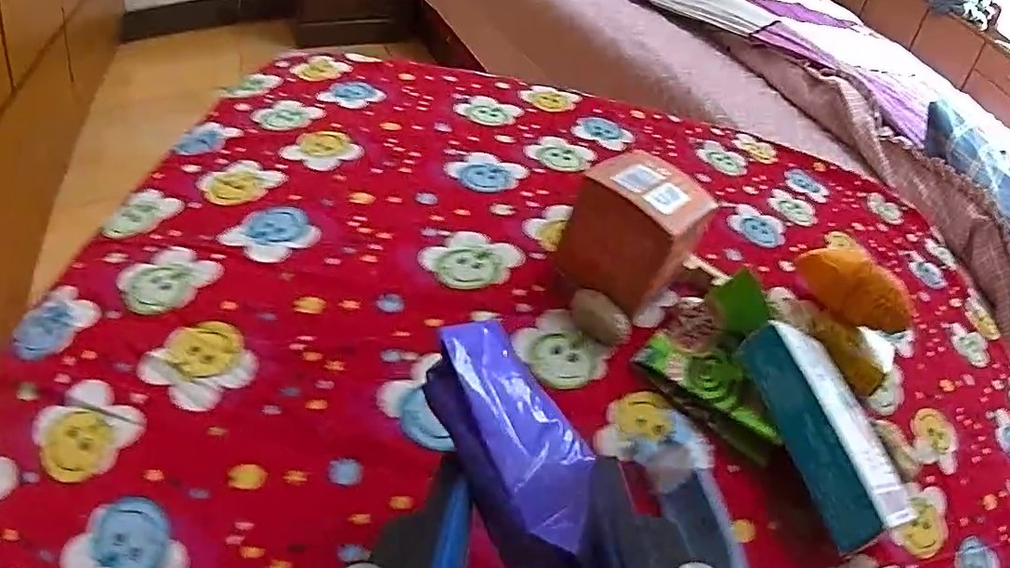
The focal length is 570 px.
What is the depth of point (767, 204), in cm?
34.3
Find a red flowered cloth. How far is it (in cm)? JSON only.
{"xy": [173, 287], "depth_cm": 19.0}
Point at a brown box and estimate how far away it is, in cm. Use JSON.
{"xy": [633, 241], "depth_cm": 21.1}
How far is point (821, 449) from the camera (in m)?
0.17
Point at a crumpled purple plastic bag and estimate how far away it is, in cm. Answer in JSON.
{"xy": [517, 445], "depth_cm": 11.3}
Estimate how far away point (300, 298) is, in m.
0.20
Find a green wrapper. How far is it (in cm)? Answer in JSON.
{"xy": [707, 376], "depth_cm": 21.2}
